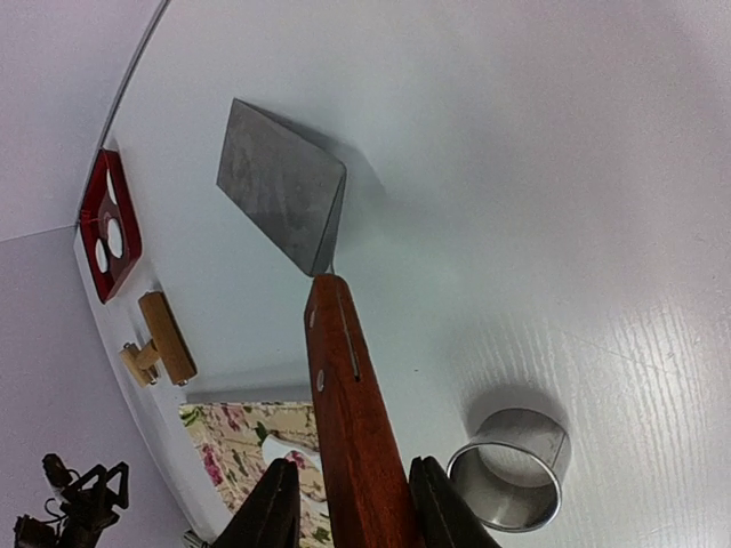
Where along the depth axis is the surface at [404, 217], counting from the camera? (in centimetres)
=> 20
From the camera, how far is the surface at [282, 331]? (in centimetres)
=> 29
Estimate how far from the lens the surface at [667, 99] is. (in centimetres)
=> 11
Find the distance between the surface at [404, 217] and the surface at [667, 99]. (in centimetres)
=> 14
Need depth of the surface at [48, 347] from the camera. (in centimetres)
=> 63
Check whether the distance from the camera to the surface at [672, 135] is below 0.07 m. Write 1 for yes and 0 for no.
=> 0
